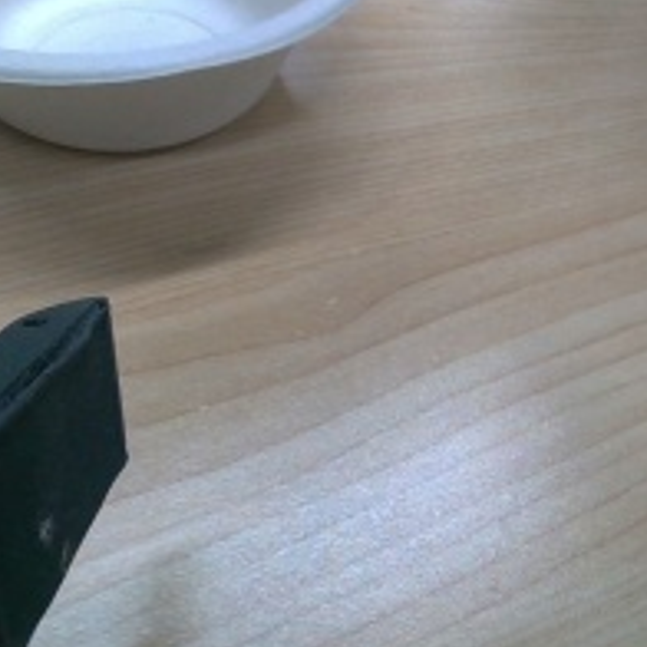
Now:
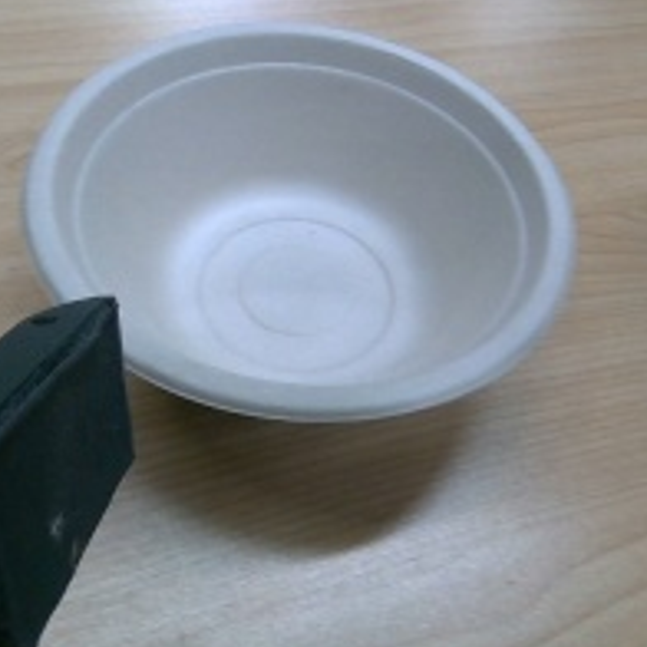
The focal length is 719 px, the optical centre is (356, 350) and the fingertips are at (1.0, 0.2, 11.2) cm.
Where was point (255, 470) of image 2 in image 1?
[72, 214]
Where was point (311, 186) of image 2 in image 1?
out of view
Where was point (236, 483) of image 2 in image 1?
[50, 225]
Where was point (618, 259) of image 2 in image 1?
[479, 33]
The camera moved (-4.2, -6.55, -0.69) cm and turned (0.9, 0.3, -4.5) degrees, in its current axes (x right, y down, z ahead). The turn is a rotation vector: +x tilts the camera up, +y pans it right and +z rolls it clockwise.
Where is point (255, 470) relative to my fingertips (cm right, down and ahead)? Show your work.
Same point in image 1: (72, 214)
Lens distortion: small
With the camera's turn undone = (72, 214) rotated by (-0.9, -0.3, 4.5) degrees = (80, 203)
Parallax in y = 203 - 470 = -267 px
Pixels from centre = 203 - 350 = -147 px
Depth = (focal length * move down - pixels from centre * move ahead) / parallax = (719 * (-6.55) - (-147) * (-0.69)) / (-267) = (-4709.45 - 101.43) / (-267) = -4810.88 / (-267) = 18.0 cm
Right of the camera = (x - centre x) * depth / focal length = (255 - 356) * 18.0 / 719 = -2.5 cm
Down from the camera = (y - centre y) * depth / focal length = (470 - 350) * 18.0 / 719 = 3.0 cm
Offset = (right, down, depth) - fingertips = (-2.5, 3.0, 18.0) - (1.0, 0.2, 11.2) = (-3.5, 2.8, 6.8) cm
Would the fingertips close on that exact spot? no
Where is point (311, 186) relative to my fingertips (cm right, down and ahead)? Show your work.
Same point in image 1: out of view, so can't triangulate
Estimated depth: about 22.9 cm
Right of the camera = (x - centre x) * depth / focal length = (311 - 356) * 22.9 / 719 = -1.4 cm
Down from the camera = (y - centre y) * depth / focal length = (186 - 350) * 22.9 / 719 = -5.2 cm
Offset = (right, down, depth) - fingertips = (-1.4, -5.2, 22.9) - (1.0, 0.2, 11.2) = (-2.4, -5.4, 11.7) cm
Would the fingertips close on that exact spot? no
